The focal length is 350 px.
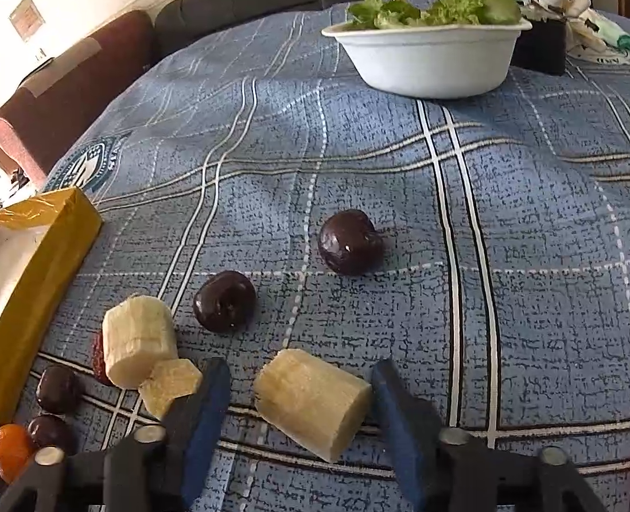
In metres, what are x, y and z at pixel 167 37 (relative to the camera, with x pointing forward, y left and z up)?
(1.287, 0.659, 1.018)

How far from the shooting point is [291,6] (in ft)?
3.702

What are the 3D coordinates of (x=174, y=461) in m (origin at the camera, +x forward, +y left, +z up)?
(0.065, 0.031, -0.046)

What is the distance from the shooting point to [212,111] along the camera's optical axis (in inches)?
12.59

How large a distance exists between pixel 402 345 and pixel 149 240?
0.181 m

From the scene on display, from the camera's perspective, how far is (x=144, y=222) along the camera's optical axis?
241 mm

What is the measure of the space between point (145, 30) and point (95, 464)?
6.511 ft

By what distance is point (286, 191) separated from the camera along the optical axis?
19.9 cm

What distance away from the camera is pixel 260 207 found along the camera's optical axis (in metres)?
0.199

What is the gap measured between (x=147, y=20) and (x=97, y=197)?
5.746 feet

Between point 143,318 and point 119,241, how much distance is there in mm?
125

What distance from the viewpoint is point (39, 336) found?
0.623 feet

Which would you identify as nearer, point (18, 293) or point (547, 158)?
point (547, 158)

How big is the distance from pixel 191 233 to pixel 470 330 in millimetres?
169

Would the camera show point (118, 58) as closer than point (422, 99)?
No

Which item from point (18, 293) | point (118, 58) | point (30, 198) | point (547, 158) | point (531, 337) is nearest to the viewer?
point (531, 337)

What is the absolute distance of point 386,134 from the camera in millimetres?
204

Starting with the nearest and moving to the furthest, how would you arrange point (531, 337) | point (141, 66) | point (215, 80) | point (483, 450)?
point (483, 450)
point (531, 337)
point (215, 80)
point (141, 66)

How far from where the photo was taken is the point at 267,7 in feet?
3.757

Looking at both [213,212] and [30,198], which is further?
[30,198]

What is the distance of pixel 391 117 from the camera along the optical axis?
0.659 feet

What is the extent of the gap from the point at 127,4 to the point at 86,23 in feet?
1.181

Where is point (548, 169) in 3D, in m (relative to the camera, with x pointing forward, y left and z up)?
(0.141, -0.114, 0.043)
